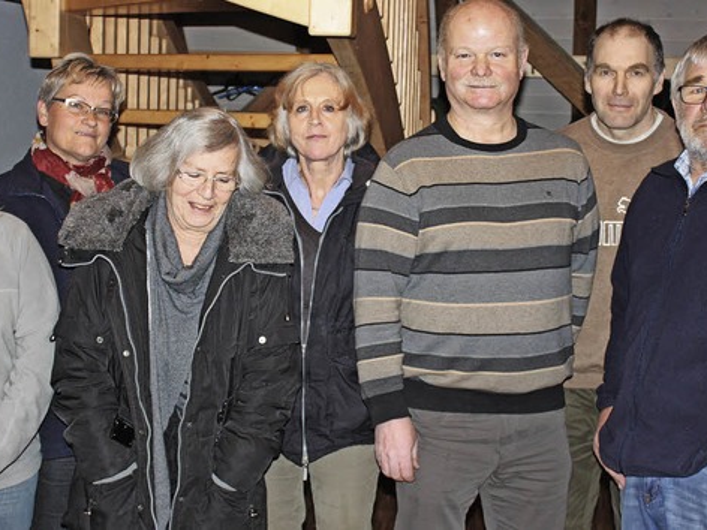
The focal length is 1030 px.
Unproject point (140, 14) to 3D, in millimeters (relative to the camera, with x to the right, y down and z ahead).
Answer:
(-926, -1088, 4432)

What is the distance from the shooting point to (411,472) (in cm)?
237

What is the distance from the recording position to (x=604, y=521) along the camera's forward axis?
3815 mm

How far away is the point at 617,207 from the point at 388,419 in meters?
0.88

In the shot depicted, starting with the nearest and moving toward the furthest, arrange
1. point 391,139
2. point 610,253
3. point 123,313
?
point 123,313 < point 610,253 < point 391,139

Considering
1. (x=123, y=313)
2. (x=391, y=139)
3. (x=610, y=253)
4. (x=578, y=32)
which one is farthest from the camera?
(x=578, y=32)

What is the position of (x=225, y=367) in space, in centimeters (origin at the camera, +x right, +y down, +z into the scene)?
(-29, 23, 233)

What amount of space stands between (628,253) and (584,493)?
807 mm

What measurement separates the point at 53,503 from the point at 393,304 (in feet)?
3.33

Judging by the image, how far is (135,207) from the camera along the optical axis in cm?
241

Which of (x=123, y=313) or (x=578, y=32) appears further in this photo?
(x=578, y=32)

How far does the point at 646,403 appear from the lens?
2.20 metres

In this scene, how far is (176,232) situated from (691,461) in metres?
1.26

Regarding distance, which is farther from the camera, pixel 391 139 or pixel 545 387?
pixel 391 139

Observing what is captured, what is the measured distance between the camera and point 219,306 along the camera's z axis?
2.34m

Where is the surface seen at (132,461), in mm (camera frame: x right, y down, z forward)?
(-502, 447, 2321)

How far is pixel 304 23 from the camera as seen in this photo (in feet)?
10.7

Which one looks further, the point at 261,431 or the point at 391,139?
the point at 391,139

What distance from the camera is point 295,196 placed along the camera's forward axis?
2.67m

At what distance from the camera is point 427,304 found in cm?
238

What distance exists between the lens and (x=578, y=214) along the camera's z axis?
2.51 m

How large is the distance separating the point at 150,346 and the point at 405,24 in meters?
2.44

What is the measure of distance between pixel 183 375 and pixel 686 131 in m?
1.25
